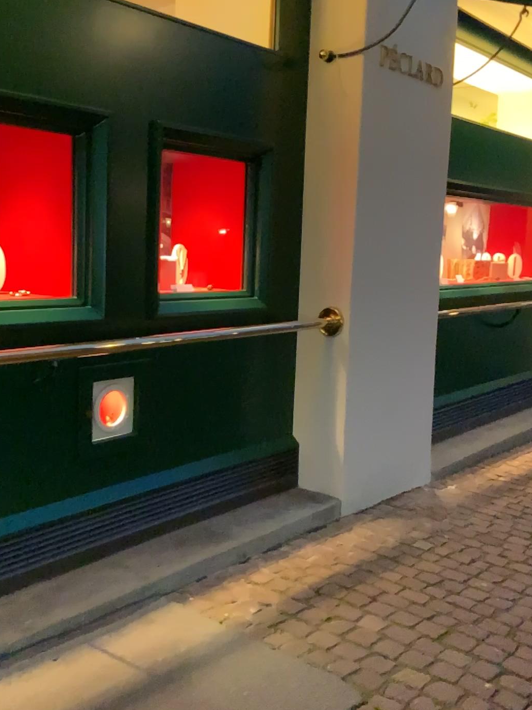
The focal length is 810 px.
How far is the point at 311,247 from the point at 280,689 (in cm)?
229

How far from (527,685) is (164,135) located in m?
2.43

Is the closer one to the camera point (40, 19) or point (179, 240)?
point (40, 19)

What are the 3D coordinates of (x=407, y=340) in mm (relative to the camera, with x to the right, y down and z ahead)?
(798, -79, 4602)

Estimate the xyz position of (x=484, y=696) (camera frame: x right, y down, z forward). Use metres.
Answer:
(0.68, 1.06, 2.57)

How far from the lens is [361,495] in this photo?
4269 millimetres

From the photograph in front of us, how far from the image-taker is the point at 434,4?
4.40 m

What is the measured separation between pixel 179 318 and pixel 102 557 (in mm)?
1058

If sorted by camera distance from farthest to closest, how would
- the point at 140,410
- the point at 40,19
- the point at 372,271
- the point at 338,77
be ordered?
the point at 372,271, the point at 338,77, the point at 140,410, the point at 40,19

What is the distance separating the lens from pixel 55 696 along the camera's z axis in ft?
7.70

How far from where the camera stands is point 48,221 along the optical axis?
10.6 feet

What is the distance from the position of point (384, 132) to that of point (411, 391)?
1469mm

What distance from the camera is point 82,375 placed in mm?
3119

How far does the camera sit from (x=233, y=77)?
3.62 m

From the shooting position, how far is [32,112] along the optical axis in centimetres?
278

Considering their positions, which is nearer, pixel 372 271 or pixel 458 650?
pixel 458 650

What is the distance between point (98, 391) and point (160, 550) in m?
0.72

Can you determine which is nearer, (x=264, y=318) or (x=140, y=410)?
(x=140, y=410)

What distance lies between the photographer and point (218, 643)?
8.95 feet

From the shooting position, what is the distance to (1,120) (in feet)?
8.87

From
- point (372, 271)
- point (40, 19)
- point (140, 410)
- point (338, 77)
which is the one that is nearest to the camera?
point (40, 19)

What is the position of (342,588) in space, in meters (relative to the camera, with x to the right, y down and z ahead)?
(0.30, 0.92, 3.24)

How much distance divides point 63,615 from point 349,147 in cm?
246
